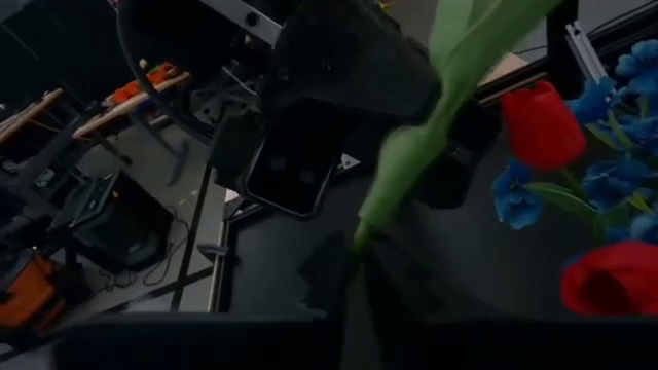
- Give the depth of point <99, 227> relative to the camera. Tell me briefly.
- The camera's distance to point <99, 227> comes out to 7.0 feet.
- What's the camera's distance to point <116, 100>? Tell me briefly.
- Point <116, 100> appears at a camera distance of 9.2 feet.
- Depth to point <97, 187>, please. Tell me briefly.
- Point <97, 187> lies at roughly 7.7 feet from the camera.
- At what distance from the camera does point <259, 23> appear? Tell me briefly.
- The distance from the camera to point <259, 23> is 0.5 feet.
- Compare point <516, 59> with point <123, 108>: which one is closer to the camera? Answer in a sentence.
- Between point <516, 59> and point <123, 108>, the lens is nearest to point <516, 59>.
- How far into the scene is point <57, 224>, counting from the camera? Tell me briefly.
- Point <57, 224> has a depth from the camera of 7.2 feet.
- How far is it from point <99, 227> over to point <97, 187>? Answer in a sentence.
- Point <97, 187> lies at a distance from point <99, 227> of about 1.2 feet.
